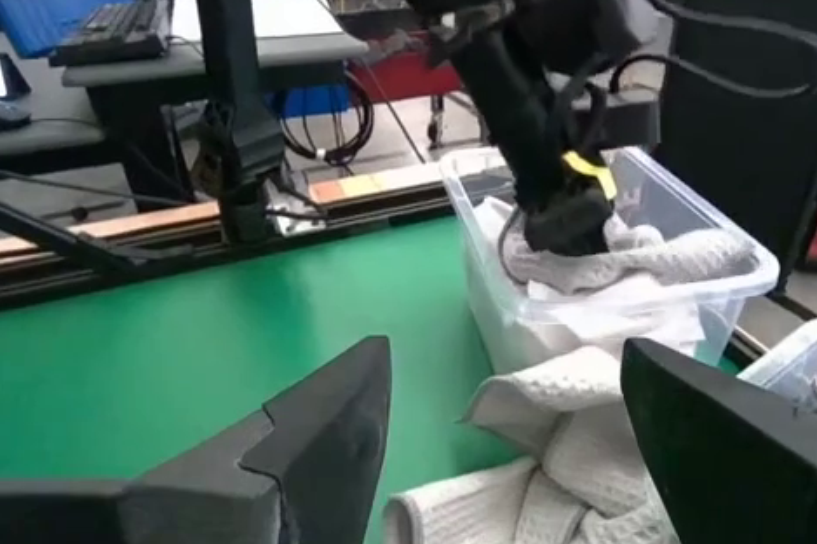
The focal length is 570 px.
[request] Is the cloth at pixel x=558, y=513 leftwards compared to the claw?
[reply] no
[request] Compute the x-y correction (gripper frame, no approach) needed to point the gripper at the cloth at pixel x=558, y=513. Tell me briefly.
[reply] You'd move 47 millimetres to the right and 205 millimetres down.
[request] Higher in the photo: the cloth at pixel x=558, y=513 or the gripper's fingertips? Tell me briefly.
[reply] In the photo, the gripper's fingertips appear higher than the cloth at pixel x=558, y=513.
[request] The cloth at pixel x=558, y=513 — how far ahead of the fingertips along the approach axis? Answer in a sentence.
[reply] The cloth at pixel x=558, y=513 lies ahead of the gripper tips, along the gripper axis, by 170 millimetres.
